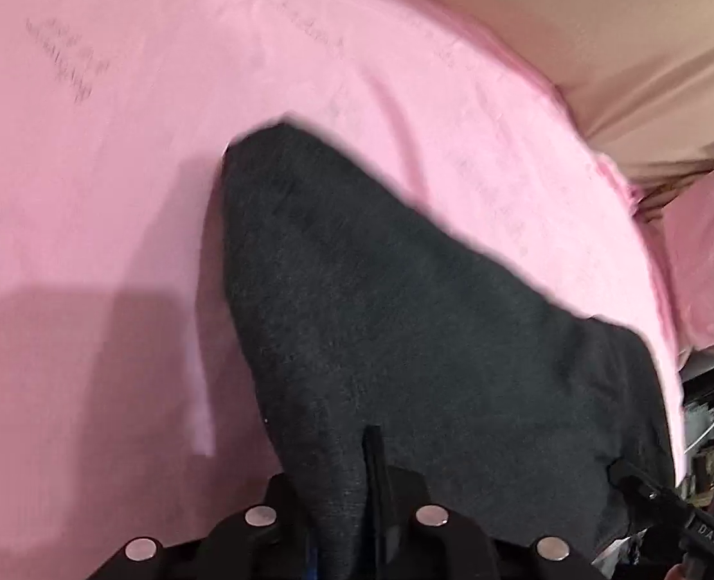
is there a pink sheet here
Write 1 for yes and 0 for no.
1

